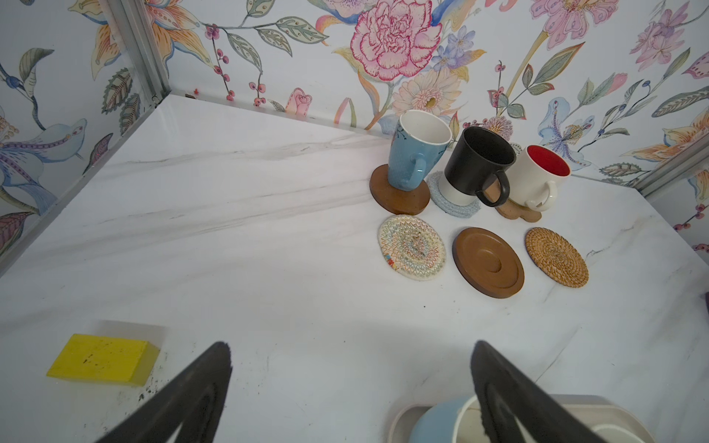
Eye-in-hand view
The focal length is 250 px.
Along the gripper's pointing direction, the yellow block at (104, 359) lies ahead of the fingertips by 0.071 m.
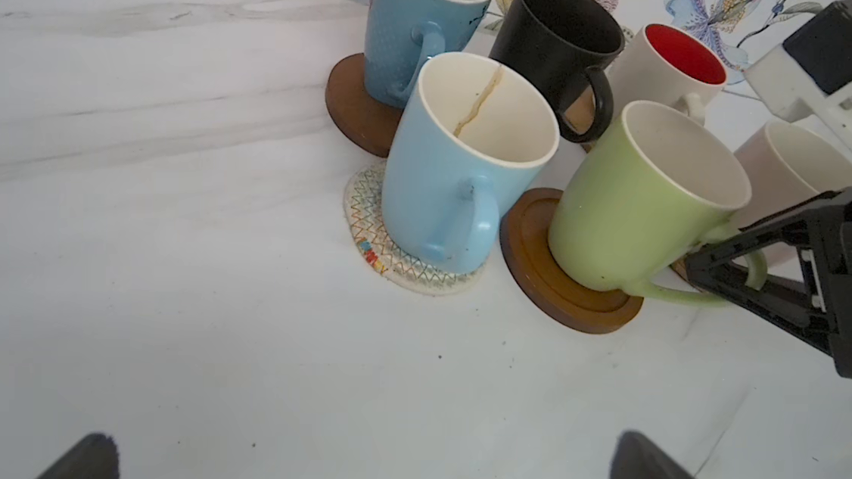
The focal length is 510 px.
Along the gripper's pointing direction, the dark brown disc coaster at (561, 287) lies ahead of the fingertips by 0.214 m.
